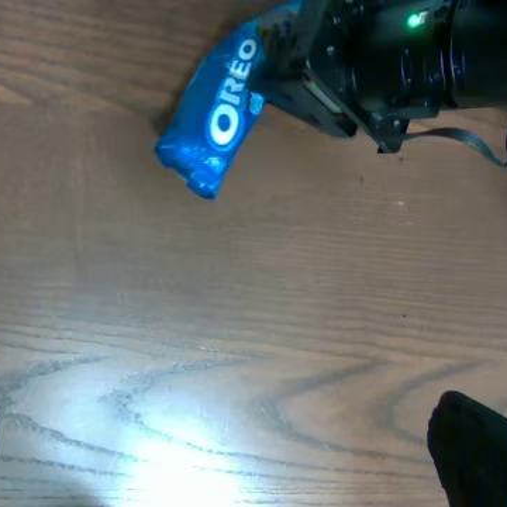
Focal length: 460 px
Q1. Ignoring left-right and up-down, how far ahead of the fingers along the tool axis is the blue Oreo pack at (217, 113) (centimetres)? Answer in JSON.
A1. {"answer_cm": 24.7}

